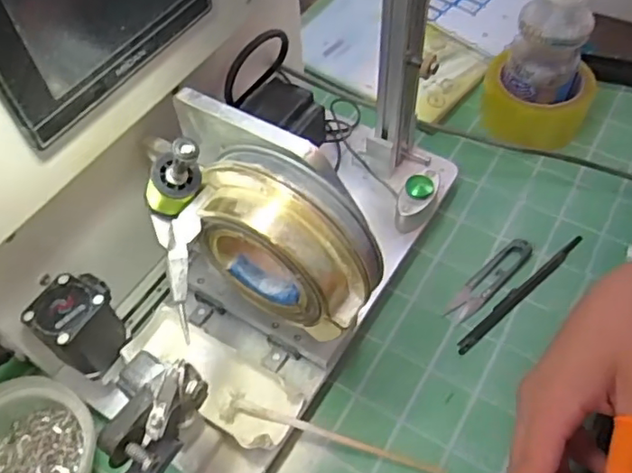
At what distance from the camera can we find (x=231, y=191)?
0.33 m

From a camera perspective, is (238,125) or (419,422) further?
(419,422)

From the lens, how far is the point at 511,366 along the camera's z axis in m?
0.45

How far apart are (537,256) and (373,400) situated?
0.19 m

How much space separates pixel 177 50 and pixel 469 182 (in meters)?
0.31

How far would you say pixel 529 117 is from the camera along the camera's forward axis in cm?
53.8

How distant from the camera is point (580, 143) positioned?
575 mm

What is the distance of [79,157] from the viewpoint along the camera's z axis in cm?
31.9

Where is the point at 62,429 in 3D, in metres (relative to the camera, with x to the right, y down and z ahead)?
(-0.176, 0.134, 0.407)

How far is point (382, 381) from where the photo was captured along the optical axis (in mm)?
450

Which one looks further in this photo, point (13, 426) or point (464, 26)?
point (464, 26)

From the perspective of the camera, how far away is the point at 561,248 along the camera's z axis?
50.1 cm

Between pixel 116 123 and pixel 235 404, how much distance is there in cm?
20.7

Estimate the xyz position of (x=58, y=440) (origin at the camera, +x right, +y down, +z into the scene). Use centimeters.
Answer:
(-17.8, 14.1, 40.4)

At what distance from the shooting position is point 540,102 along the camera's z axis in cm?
54.7

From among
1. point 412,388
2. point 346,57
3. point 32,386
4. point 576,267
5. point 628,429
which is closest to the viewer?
point 628,429

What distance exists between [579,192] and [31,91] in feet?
1.51

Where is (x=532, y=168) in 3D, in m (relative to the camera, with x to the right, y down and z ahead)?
(0.205, -0.065, 0.555)

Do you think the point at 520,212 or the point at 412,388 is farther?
the point at 520,212

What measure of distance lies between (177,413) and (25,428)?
16.6cm

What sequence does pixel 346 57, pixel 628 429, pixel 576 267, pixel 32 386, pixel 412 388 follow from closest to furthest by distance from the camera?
pixel 628 429
pixel 32 386
pixel 412 388
pixel 576 267
pixel 346 57

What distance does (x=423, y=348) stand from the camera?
0.46 meters

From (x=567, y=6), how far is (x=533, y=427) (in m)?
0.34
